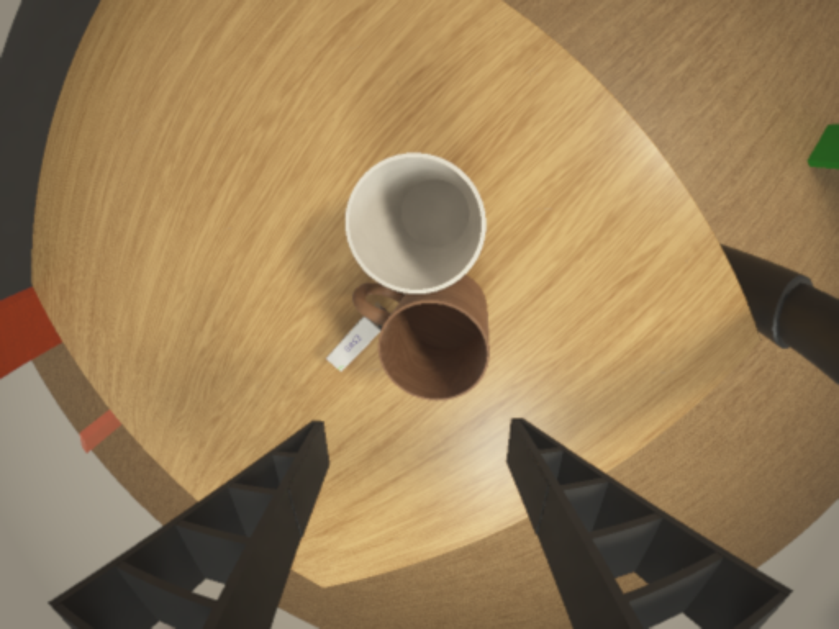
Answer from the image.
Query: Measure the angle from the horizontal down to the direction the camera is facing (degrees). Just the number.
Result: 67
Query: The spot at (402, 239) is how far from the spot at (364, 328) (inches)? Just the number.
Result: 3
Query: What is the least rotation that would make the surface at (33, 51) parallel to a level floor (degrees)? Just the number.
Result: 90
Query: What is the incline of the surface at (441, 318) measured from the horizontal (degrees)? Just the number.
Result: 0
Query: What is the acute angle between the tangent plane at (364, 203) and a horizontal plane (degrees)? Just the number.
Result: 88
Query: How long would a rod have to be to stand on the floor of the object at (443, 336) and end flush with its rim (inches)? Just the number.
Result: 3
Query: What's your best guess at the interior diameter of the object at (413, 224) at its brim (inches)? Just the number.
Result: 3
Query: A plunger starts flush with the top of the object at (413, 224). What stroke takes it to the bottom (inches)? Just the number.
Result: 4
